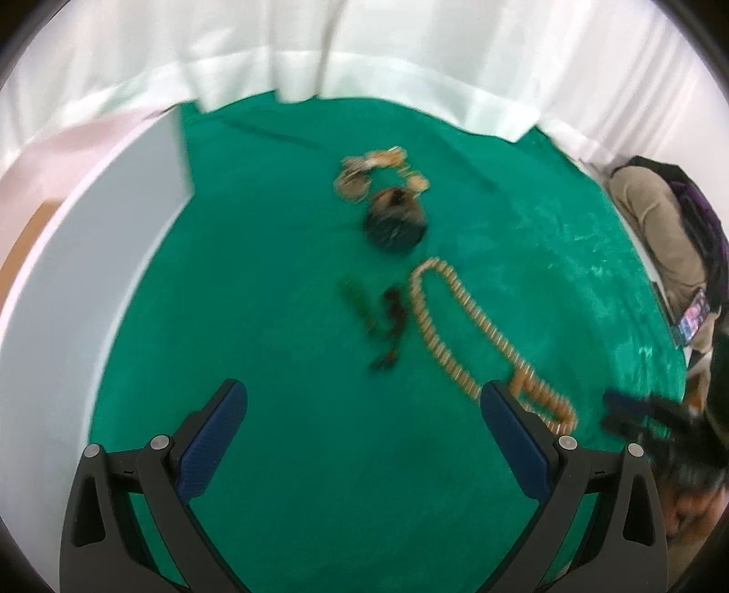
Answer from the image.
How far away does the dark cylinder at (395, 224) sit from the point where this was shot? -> about 217 mm
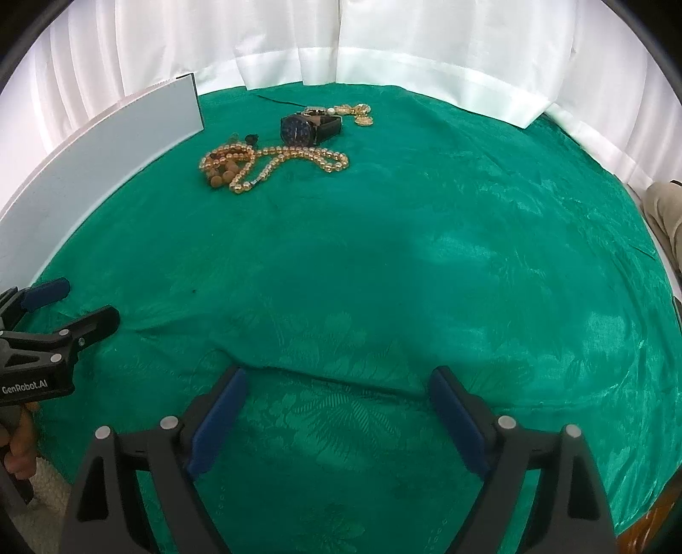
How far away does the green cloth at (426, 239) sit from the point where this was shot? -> about 165 mm
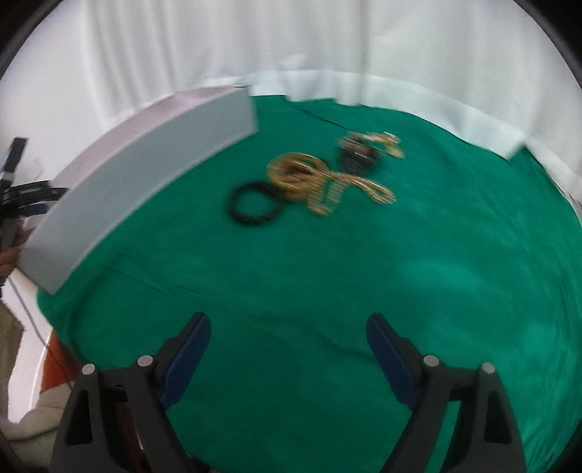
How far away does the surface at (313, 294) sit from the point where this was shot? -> about 177 mm
